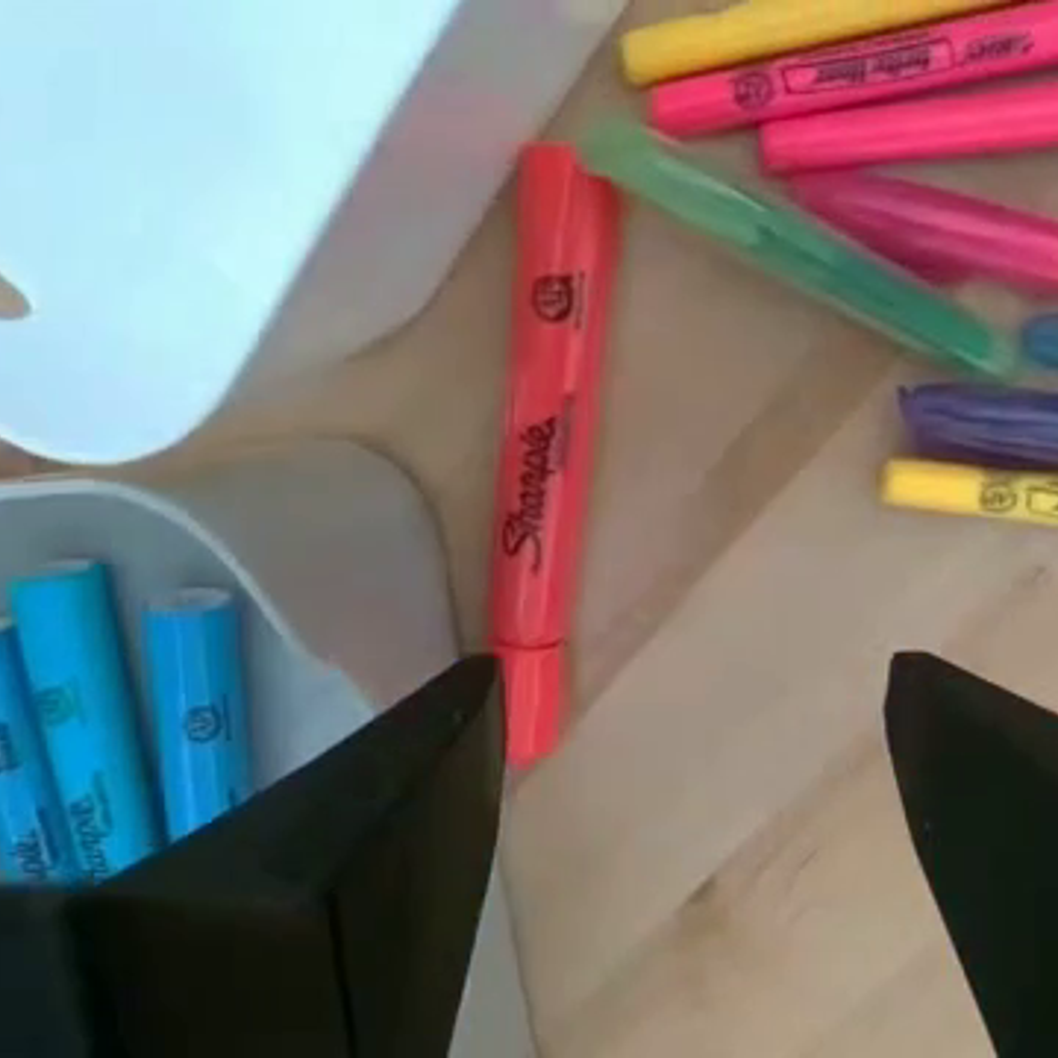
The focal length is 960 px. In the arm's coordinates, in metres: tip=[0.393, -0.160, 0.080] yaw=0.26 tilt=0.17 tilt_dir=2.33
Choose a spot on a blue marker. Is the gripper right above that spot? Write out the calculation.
Blue marker: at (66, 598)
Where the gripper would land: (704, 545)
Gap right in the image ≈ -0.132 m
Gap up in the image ≈ -0.011 m
Image right, in the arm's axes = (cos(yaw), sin(yaw)) = (cos(0.26), sin(0.26)) = (0.966, 0.257)
Image up, in the arm's axes = (-sin(yaw), cos(yaw)) = (-0.257, 0.966)
Move = gap right · image right + gap up · image up = -0.132 · (0.966, 0.257) + (-0.011) · (-0.257, 0.966) = (-0.125, -0.045) m
New position = tip + move = (0.393, -0.160) + (-0.125, -0.045) = (0.268, -0.205) m
Length of the move = √((-0.125)² + (-0.045)²) = 0.133 m
Lined up (within 0.02 m)? 0.133 ≥ 0.02, so no
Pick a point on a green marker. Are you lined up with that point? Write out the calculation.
Green marker: at (783, 239)
Where the gripper would land: (704, 545)
Gap right in the image ≈ 0.012 m
Gap up in the image ≈ 0.058 m
Image right, in the arm's axes = (cos(yaw), sin(yaw)) = (cos(0.26), sin(0.26)) = (0.966, 0.257)
Image up, in the arm's axes = (-sin(yaw), cos(yaw)) = (-0.257, 0.966)
Move = gap right · image right + gap up · image up = 0.012 · (0.966, 0.257) + 0.058 · (-0.257, 0.966) = (-0.003, 0.059) m
New position = tip + move = (0.393, -0.160) + (-0.003, 0.059) = (0.390, -0.101) m
Length of the move = √((-0.003)² + 0.059²) = 0.059 m
Lined up (within 0.02 m)? 0.059 ≥ 0.02, so no
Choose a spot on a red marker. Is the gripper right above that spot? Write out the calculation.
Red marker: at (568, 201)
Where the gripper would land: (704, 545)
Gap right in the image ≈ -0.025 m
Gap up in the image ≈ 0.065 m
Image right, in the arm's axes = (cos(yaw), sin(yaw)) = (cos(0.26), sin(0.26)) = (0.966, 0.257)
Image up, in the arm's axes = (-sin(yaw), cos(yaw)) = (-0.257, 0.966)
Move = gap right · image right + gap up · image up = -0.025 · (0.966, 0.257) + 0.065 · (-0.257, 0.966) = (-0.041, 0.056) m
New position = tip + move = (0.393, -0.160) + (-0.041, 0.056) = (0.352, -0.104) m
Length of the move = √((-0.041)² + 0.056²) = 0.069 m
Lined up (within 0.02 m)? 0.069 ≥ 0.02, so no
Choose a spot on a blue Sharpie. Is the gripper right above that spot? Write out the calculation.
Blue Sharpie: at (195, 665)
Where the gripper would land: (704, 545)
Gap right in the image ≈ -0.105 m
Gap up in the image ≈ -0.025 m
Image right, in the arm's axes = (cos(yaw), sin(yaw)) = (cos(0.26), sin(0.26)) = (0.966, 0.257)
Image up, in the arm's axes = (-sin(yaw), cos(yaw)) = (-0.257, 0.966)
Move = gap right · image right + gap up · image up = -0.105 · (0.966, 0.257) + (-0.025) · (-0.257, 0.966) = (-0.095, -0.051) m
New position = tip + move = (0.393, -0.160) + (-0.095, -0.051) = (0.298, -0.211) m
Length of the move = √((-0.095)² + (-0.051)²) = 0.108 m
Lined up (within 0.02 m)? 0.108 ≥ 0.02, so no
